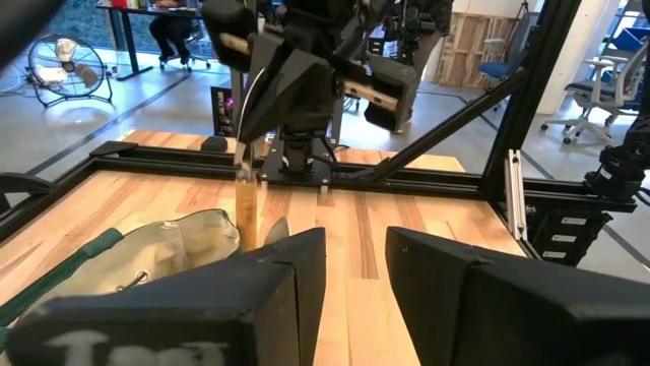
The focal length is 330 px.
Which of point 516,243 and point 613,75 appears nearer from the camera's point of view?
point 516,243

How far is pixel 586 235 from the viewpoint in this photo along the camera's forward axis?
628mm

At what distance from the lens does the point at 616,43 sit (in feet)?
11.637

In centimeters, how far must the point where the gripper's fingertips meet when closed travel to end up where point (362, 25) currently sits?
18.9

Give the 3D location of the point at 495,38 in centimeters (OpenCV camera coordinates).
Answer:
(207.9, -183.4, 403.6)

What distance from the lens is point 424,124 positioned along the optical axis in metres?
3.246

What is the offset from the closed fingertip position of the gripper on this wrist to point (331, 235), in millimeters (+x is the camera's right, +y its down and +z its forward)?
(-4, 53, 379)

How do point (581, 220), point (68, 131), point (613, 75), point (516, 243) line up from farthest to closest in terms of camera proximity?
point (613, 75) → point (68, 131) → point (581, 220) → point (516, 243)

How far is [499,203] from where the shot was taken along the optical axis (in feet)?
1.962

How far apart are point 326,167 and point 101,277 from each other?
1.384 ft

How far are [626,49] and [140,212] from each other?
4821 mm

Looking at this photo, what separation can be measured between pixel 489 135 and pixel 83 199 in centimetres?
337.5

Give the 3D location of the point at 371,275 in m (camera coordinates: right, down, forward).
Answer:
(0.057, 0.115, 0.428)

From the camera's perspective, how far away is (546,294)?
46 millimetres

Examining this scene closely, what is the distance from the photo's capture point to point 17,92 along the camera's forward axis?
126.97 inches

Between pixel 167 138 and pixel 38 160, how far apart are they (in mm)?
2228

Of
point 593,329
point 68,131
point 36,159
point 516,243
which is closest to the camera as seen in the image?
point 593,329

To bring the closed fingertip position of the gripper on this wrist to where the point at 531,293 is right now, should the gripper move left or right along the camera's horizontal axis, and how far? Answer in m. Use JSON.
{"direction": "right", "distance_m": 0.021}

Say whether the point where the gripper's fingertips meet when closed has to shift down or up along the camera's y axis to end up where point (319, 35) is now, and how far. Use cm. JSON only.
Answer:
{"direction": "up", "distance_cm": 12.9}

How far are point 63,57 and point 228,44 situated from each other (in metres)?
3.796

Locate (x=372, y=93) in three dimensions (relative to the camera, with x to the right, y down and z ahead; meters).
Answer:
(0.033, -0.068, 0.241)

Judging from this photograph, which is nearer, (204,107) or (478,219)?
(478,219)

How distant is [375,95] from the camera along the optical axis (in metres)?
0.241

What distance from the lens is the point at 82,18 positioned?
12.686ft

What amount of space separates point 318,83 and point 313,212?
0.317 m

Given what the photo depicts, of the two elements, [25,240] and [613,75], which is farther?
[613,75]

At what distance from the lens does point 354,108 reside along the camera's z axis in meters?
3.506
